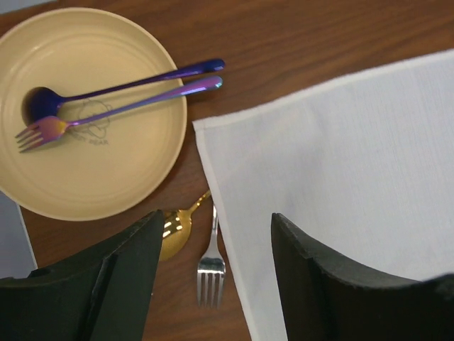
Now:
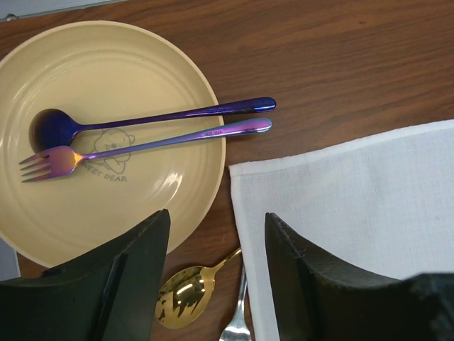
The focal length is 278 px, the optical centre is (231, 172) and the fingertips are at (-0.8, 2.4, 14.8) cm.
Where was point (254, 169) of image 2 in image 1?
[215, 123]
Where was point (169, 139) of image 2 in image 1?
[139, 102]
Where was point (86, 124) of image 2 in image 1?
[68, 96]
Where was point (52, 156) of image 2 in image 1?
[41, 126]
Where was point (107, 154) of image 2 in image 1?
[89, 120]
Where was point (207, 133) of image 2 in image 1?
[170, 94]
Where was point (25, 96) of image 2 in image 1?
[14, 77]
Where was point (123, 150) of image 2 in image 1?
[102, 116]
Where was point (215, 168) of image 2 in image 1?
[179, 124]
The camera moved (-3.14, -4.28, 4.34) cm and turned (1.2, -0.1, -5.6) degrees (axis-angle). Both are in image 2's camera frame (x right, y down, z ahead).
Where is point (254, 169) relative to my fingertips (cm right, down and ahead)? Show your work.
Match in image 1: (215, 123)
Lens distortion: small
With the camera's turn undone = (215, 123) rotated by (-1.2, 0.1, 5.6) degrees = (220, 128)
Parallax in y = 128 - 169 = -41 px
Pixels from centre = 128 - 172 = -44 px
Depth = (focal length * move down - pixels from centre * move ahead) / parallax = (278 * (-4.28) - (-44) * 4.34) / (-41) = (-1189.84 - (-190.96)) / (-41) = -998.88 / (-41) = 24.4 cm
Right of the camera = (x - centre x) * depth / focal length = (254 - 231) * 24.4 / 278 = 2.0 cm
Down from the camera = (y - centre y) * depth / focal length = (169 - 172) * 24.4 / 278 = -0.3 cm
Offset = (right, down, depth) - fingertips = (2.0, -0.3, 24.4) - (-0.8, 2.4, 14.8) = (2.8, -2.7, 9.6) cm
If I closed now, would that point be between the fingertips? no
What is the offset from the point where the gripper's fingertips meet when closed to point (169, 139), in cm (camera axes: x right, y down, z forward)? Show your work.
Match in image 1: (139, 102)
Lens distortion: small
With the camera's turn undone = (139, 102) rotated by (-1.2, 0.1, 5.6) degrees = (147, 100)
Parallax in y = 100 - 139 = -39 px
Pixels from centre = 100 - 172 = -72 px
Depth = (focal length * move down - pixels from centre * move ahead) / parallax = (278 * (-4.28) - (-72) * 4.34) / (-39) = (-1189.84 - (-312.48)) / (-39) = -877.36 / (-39) = 22.5 cm
Right of the camera = (x - centre x) * depth / focal length = (169 - 231) * 22.5 / 278 = -5.0 cm
Down from the camera = (y - centre y) * depth / focal length = (139 - 172) * 22.5 / 278 = -2.7 cm
Offset = (right, down, depth) - fingertips = (-5.0, -2.7, 22.5) - (-0.8, 2.4, 14.8) = (-4.2, -5.1, 7.7) cm
If I closed now, would that point be between the fingertips? no
